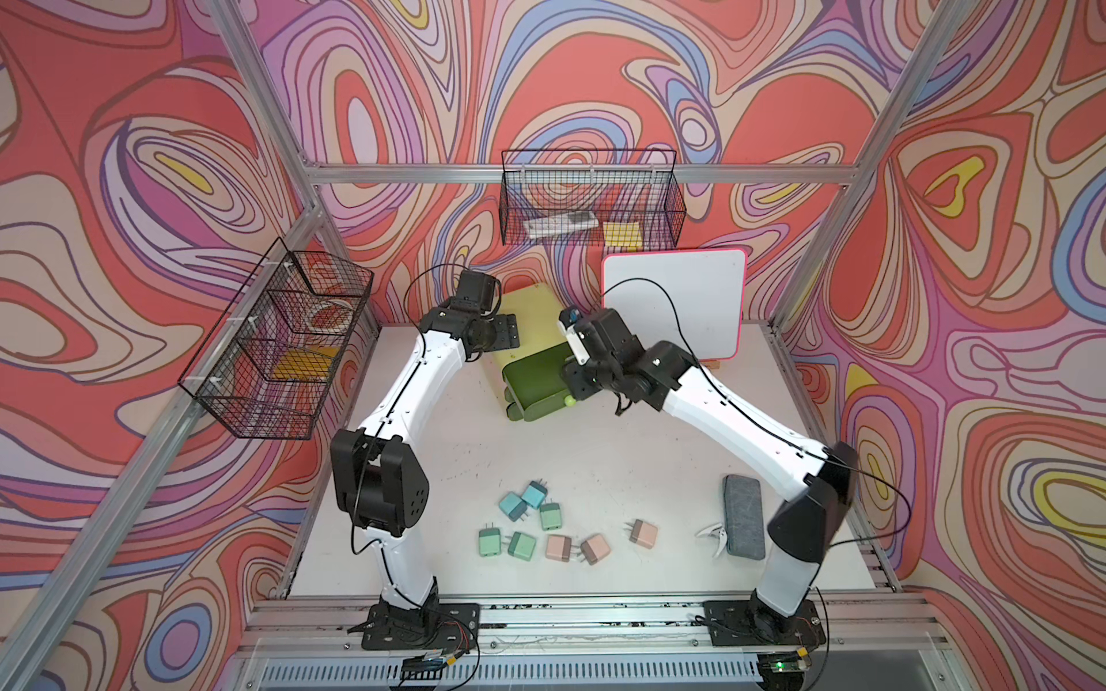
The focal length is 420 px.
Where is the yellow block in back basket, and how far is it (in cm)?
(629, 237), 83.9 cm
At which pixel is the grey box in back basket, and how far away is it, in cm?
(564, 223), 90.8 cm
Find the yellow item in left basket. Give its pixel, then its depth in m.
(310, 364), 0.729 m
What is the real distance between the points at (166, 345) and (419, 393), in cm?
39.7
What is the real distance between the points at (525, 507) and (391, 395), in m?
0.460
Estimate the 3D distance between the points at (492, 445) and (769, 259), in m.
0.855
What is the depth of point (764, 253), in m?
1.097
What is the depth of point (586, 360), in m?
0.691
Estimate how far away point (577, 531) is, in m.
0.860
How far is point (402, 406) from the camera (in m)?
0.516
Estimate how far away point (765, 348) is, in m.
1.179
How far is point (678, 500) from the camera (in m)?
0.890
